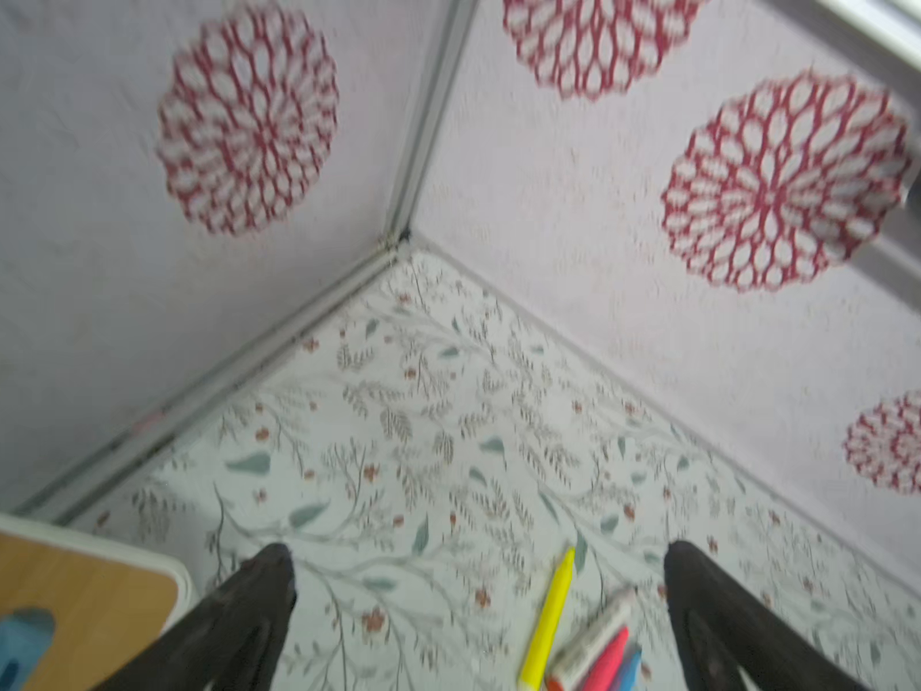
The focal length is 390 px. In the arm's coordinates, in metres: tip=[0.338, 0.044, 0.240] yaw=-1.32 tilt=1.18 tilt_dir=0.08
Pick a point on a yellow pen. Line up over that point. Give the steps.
Yellow pen: at (551, 617)
Spot straight below the gripper: (342, 641)
Error right in the image ~ 0.167 m
Error up in the image ~ 0.016 m
Image right, in the arm's axes = (cos(yaw), sin(yaw)) = (cos(-1.32), sin(-1.32)) = (0.248, -0.969)
Image up, in the arm's axes = (-sin(yaw), cos(yaw)) = (0.969, 0.248)
Move = error right * image right + error up * image up = 0.167 * (0.248, -0.969) + 0.016 * (0.969, 0.248) = (0.057, -0.158) m
Goal = tip + move = (0.338, 0.044) + (0.057, -0.158) = (0.395, -0.114) m
Distance to move = sqrt(0.057**2 + (-0.158)**2) = 0.168 m
Lined up before the move (within 0.02 m)? 0.168 >= 0.02, so no
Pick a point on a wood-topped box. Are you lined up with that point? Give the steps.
Wood-topped box: at (53, 591)
Spot straight below the gripper: (342, 641)
Error right in the image ~ -0.151 m
Error up in the image ~ 0.013 m
Image right, in the arm's axes = (cos(yaw), sin(yaw)) = (cos(-1.32), sin(-1.32)) = (0.248, -0.969)
Image up, in the arm's axes = (-sin(yaw), cos(yaw)) = (0.969, 0.248)
Move = error right * image right + error up * image up = -0.151 * (0.248, -0.969) + 0.013 * (0.969, 0.248) = (-0.025, 0.150) m
Goal = tip + move = (0.338, 0.044) + (-0.025, 0.150) = (0.313, 0.194) m
Distance to move = sqrt((-0.025)**2 + 0.150**2) = 0.152 m
Lined up (within 0.02 m)? 0.152 >= 0.02, so no
